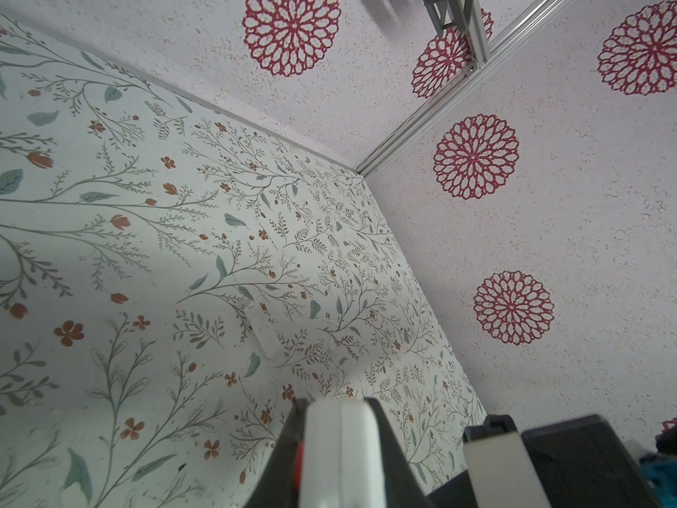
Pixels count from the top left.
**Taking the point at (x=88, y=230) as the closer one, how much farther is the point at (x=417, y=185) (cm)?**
Approximately 58.8 cm.

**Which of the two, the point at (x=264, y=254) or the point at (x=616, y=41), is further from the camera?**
The point at (x=616, y=41).

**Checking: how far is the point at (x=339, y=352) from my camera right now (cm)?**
Approximately 41.1 cm.

